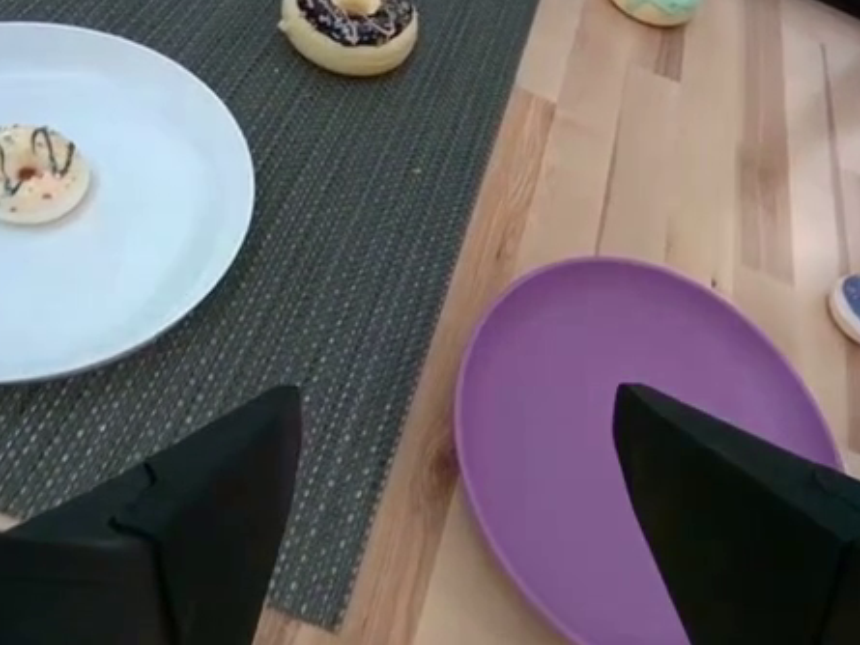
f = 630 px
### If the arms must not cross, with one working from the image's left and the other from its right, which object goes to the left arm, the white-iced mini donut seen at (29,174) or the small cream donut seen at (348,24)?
The white-iced mini donut.

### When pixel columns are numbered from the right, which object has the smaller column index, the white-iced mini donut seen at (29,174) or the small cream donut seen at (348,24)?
The small cream donut.

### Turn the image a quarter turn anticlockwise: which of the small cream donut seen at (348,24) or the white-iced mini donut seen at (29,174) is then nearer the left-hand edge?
The small cream donut.

